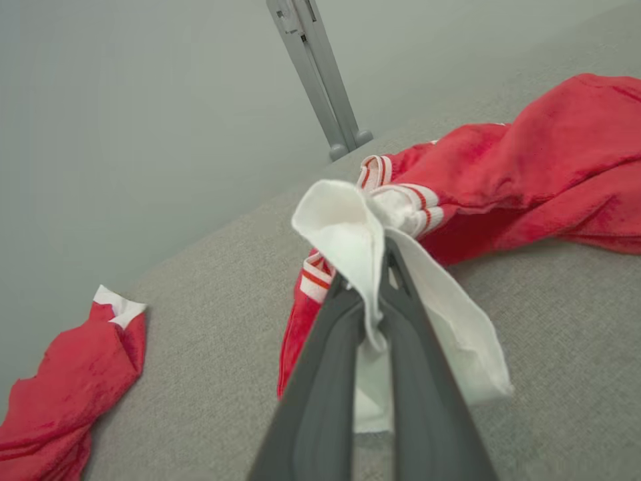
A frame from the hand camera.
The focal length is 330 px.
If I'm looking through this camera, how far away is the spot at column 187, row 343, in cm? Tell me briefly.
Around 28.5 cm.

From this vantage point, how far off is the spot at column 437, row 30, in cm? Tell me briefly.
It's about 62.9 cm away.

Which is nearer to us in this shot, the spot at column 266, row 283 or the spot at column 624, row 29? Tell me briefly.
It looks like the spot at column 266, row 283 is nearer.

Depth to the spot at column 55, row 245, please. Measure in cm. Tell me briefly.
62.0 cm.

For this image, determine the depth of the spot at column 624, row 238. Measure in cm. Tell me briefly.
Estimated at 17.5 cm.

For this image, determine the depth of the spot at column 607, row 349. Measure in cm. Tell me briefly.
Approximately 15.8 cm.

